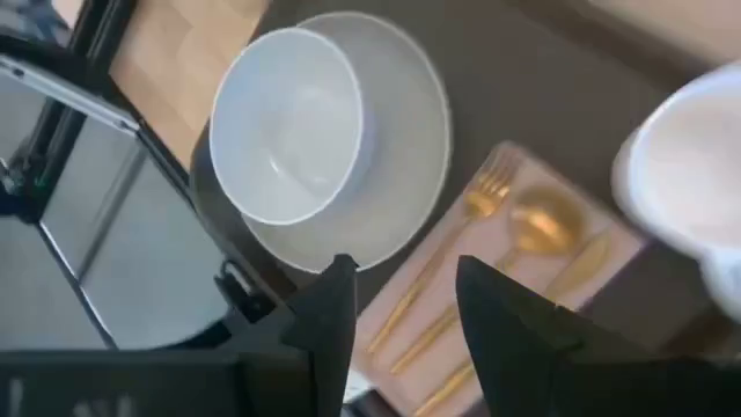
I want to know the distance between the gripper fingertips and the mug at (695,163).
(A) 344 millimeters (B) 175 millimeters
B

